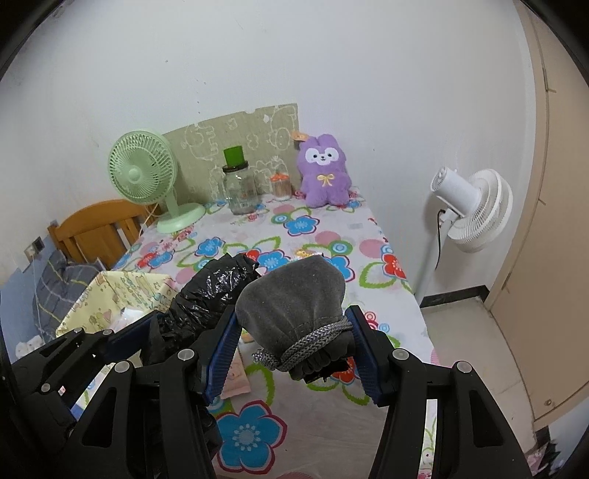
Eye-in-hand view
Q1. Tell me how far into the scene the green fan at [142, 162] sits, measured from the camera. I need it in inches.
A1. Maybe 17.4 inches.

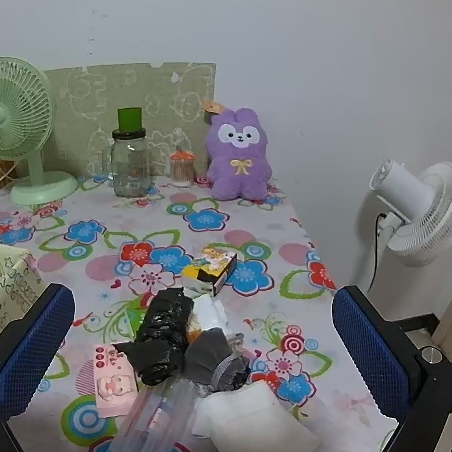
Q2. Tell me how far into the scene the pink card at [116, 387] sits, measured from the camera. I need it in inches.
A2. Maybe 9.6 inches.

